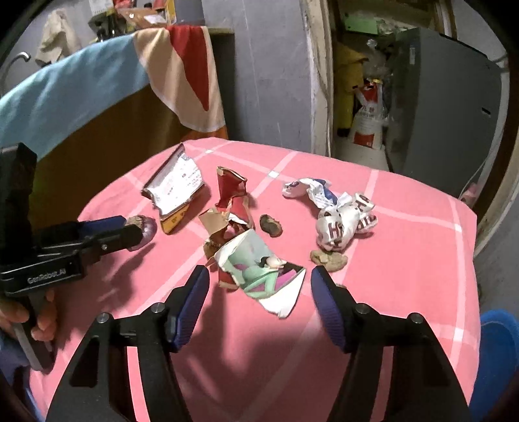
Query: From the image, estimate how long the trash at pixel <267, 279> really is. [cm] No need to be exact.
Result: 6
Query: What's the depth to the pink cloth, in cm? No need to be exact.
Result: 9
